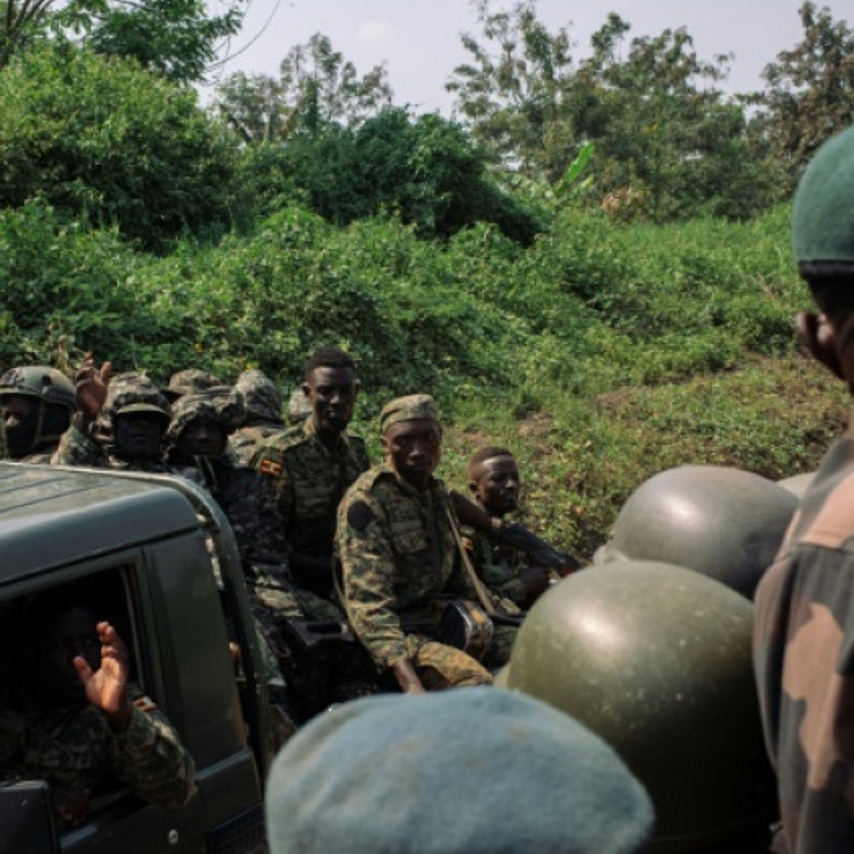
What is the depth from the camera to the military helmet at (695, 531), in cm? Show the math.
Opposite edges: (620, 508), (780, 545)
True size across the line of sight: about 27.4 cm
Apparent size = sqrt((780 - 620)^2 + (545 - 508)^2) = 164 px
Focal length: about 1310 px
Depth = focal length * true size / apparent size = 1310 * 27.4 / 164 = 218.9 cm
